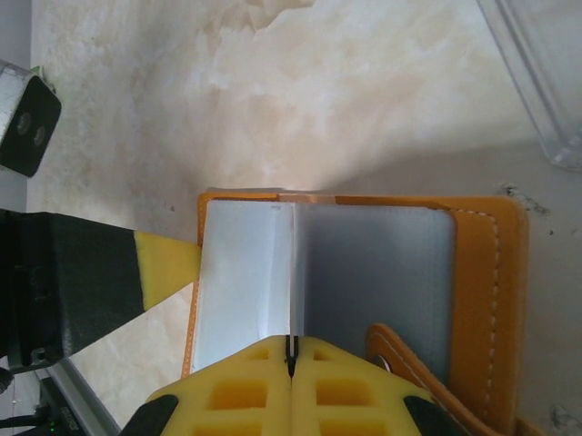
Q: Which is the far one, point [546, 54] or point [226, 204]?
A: point [226, 204]
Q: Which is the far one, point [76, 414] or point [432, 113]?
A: point [76, 414]
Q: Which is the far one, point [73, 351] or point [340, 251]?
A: point [73, 351]
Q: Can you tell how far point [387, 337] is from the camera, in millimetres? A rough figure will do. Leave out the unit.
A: 100
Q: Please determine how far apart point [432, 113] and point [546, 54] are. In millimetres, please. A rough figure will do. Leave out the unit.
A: 30
